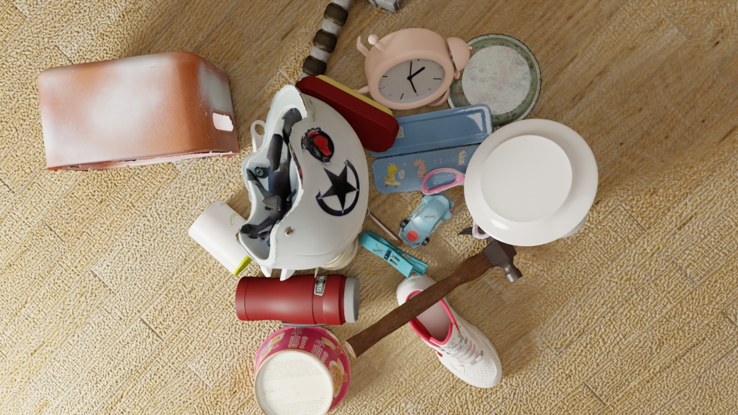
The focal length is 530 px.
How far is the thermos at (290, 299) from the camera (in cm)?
90.6
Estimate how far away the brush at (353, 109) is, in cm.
82.8
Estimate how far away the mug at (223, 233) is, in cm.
89.7
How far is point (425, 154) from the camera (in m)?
0.848
